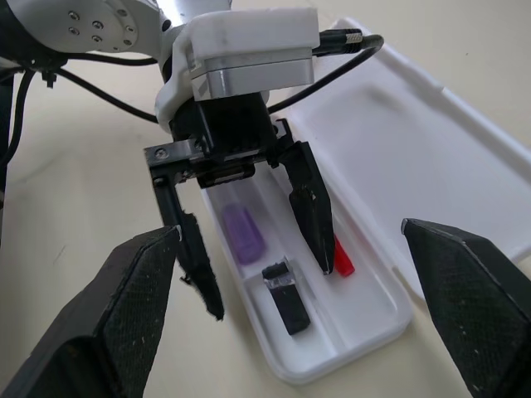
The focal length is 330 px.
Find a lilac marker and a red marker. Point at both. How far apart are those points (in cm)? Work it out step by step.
Lilac marker: at (246, 240), depth ≈ 22.4 cm
Red marker: at (343, 265), depth ≈ 20.4 cm
Gap across the image ≈ 6.3 cm
Depth gap = 22.4 - 20.4 = 2.0 cm
Distance = √(gap across the image² + depth gap²) = √(6.3² + 2.0²) = 6.6 cm
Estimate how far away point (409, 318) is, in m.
0.188
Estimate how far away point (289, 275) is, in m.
0.204
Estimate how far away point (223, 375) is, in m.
0.177
